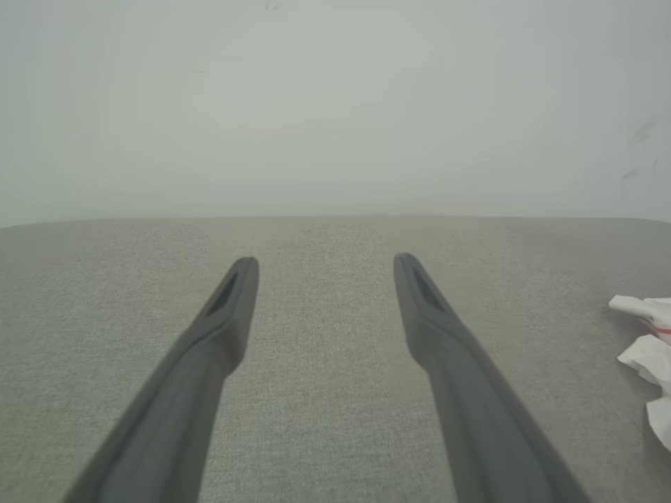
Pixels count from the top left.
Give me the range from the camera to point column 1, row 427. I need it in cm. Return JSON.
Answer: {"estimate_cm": 20.2}
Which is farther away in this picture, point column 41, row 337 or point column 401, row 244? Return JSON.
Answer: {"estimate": "point column 401, row 244"}
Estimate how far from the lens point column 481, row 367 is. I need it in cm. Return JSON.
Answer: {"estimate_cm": 6.7}
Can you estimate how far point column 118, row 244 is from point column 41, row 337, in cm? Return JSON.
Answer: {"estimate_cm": 14.4}
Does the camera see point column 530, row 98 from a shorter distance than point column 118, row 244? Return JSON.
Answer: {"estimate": false}
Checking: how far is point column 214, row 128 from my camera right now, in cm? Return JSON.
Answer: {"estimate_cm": 55.3}
